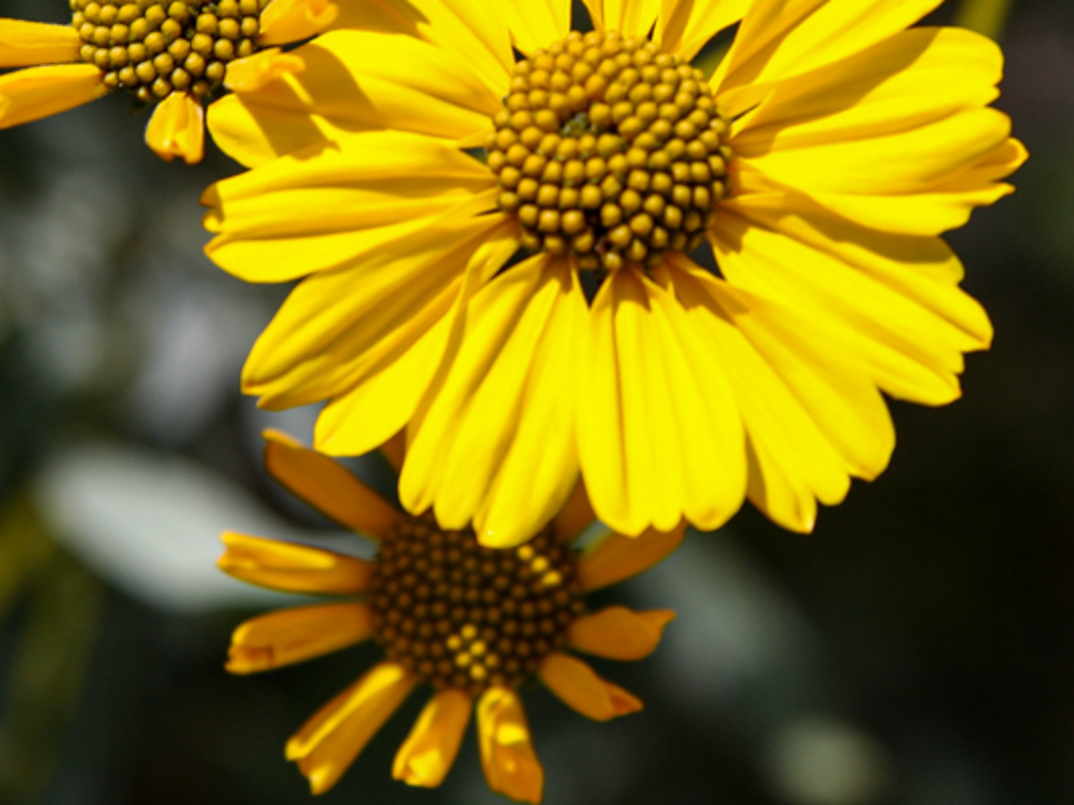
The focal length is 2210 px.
physical length of the yellow petal at column 340, row 204: 0.012 m
distance from camera to the yellow petal at column 340, row 204: 0.092 m
the yellow flower at column 616, row 168 distance to camera: 0.098 m
